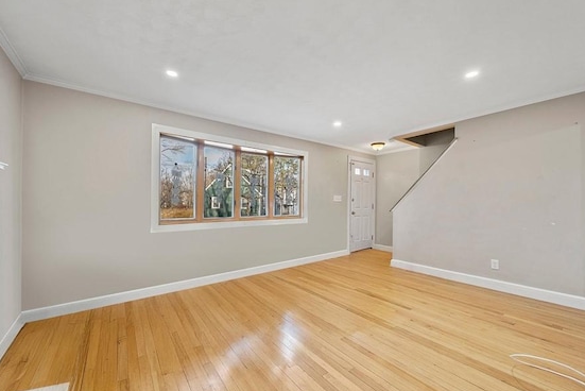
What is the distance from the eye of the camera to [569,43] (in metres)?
1.92

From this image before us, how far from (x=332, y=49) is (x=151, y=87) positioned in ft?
6.65

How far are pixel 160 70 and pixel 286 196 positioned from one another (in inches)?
112

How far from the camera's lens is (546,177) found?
291cm

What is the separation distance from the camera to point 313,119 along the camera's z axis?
3.71 metres

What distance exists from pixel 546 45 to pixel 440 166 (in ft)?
6.93

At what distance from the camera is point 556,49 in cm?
200

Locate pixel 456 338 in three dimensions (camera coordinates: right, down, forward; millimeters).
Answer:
(1459, 1276, 2059)

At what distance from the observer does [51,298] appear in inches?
99.2

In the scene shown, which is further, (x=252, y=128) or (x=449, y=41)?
(x=252, y=128)

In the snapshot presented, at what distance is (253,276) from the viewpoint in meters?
3.87

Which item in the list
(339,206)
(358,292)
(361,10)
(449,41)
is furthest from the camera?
(339,206)

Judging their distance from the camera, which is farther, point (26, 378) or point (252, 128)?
point (252, 128)

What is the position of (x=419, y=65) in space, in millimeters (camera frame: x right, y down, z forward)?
(1174, -1184, 2243)

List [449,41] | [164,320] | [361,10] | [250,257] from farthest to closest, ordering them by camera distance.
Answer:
[250,257]
[164,320]
[449,41]
[361,10]

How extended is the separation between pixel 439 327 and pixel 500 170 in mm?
2384

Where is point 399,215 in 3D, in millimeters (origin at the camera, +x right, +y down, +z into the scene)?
(2006, 380, 4432)

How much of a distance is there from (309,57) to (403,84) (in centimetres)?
113

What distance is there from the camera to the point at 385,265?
15.0 ft

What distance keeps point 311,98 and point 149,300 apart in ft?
10.4

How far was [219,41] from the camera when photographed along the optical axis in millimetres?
1980

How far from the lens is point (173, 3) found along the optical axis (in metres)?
1.62

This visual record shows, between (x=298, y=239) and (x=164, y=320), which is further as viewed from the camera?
(x=298, y=239)
